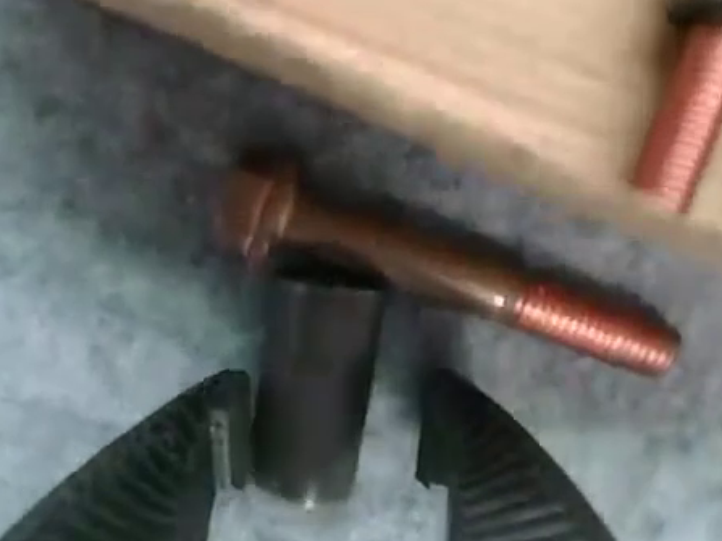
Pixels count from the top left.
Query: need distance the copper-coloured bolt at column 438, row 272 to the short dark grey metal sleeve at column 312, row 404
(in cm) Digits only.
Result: 2.8
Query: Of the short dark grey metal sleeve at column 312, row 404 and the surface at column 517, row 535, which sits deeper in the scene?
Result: short dark grey metal sleeve at column 312, row 404
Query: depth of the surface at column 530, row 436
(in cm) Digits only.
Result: 10.6
